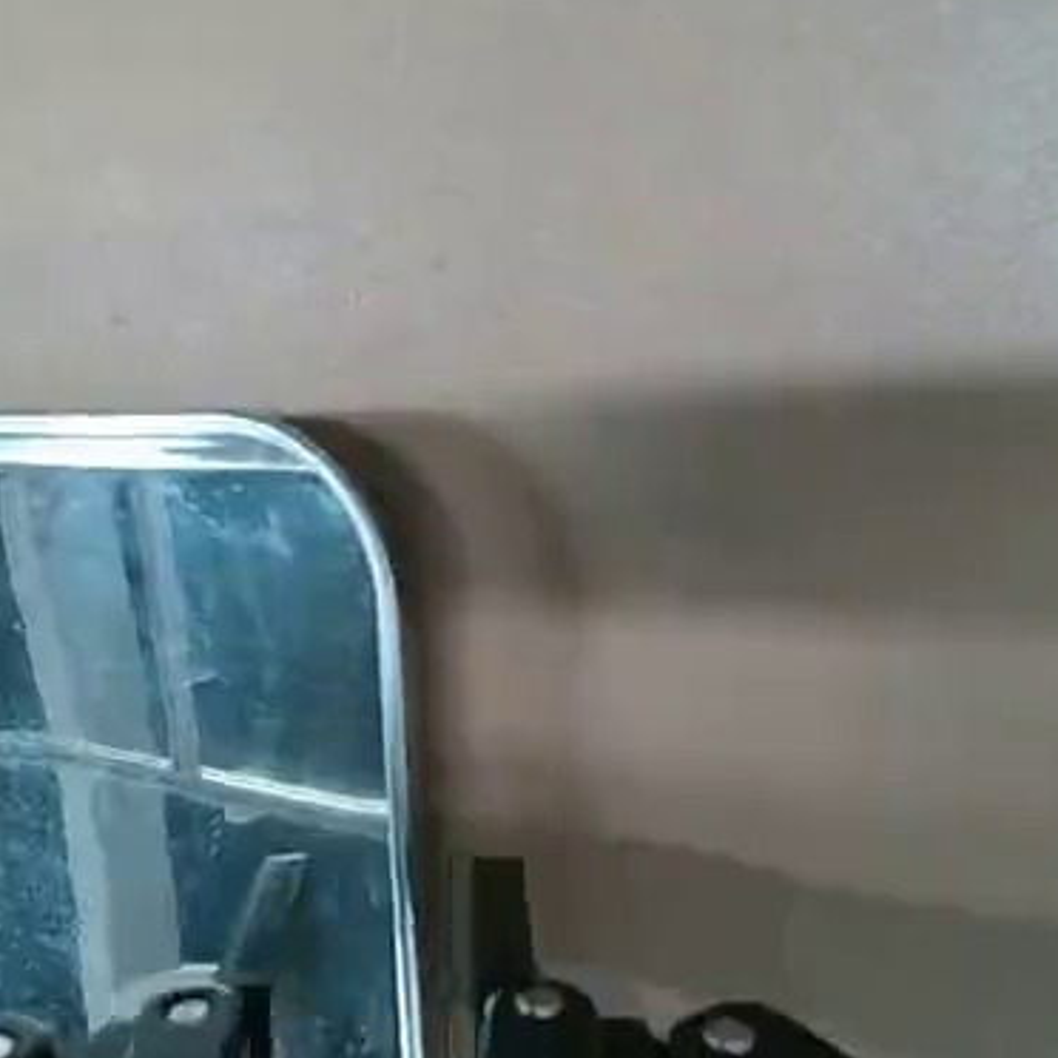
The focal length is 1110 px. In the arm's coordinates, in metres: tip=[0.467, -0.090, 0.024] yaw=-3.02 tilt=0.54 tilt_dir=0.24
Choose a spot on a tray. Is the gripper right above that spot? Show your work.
Tray: at (27, 686)
Where the gripper would land: (473, 842)
Offset right in the image ≈ -0.101 m
Offset up in the image ≈ 0.010 m
Image right, in the arm's axes = (cos(yaw), sin(yaw)) = (cos(-3.02), sin(-3.02)) = (-0.993, -0.121)
Image up, in the arm's axes = (-sin(yaw), cos(yaw)) = (0.121, -0.993)
Move = offset right × image right + offset up × image up = -0.101 × (-0.993, -0.121) + 0.010 × (0.121, -0.993) = (0.102, 0.002) m
Goal = tip + move = (0.467, -0.090) + (0.102, 0.002) = (0.569, -0.088) m
Distance to move = √(0.102² + 0.002²) = 0.102 m
Lined up (within 0.02 m)? 0.102 ≥ 0.02, so no
